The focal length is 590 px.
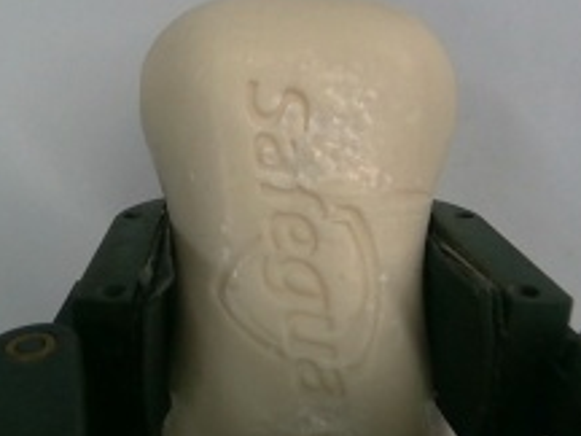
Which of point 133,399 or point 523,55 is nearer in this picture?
point 133,399

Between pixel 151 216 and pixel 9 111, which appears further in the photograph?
pixel 9 111

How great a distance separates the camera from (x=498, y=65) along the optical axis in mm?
169

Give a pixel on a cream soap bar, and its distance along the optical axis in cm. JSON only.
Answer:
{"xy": [299, 254], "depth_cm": 7.3}

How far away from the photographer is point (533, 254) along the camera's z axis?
164 mm

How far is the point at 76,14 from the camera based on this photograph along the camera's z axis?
0.516ft

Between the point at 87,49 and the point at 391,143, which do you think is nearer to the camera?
the point at 391,143

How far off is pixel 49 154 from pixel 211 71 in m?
0.098

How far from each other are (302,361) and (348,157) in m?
0.026

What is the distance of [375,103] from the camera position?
0.074 metres

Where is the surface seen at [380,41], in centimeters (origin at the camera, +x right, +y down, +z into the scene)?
(1.1, -2.3, 7.6)

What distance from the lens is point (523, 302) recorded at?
0.230 feet

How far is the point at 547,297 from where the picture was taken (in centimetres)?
7.2

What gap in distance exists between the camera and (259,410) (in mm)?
74

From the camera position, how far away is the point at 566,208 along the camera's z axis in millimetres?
167

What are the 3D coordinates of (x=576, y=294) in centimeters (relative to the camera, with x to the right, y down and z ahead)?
(7.7, 2.1, 16.4)
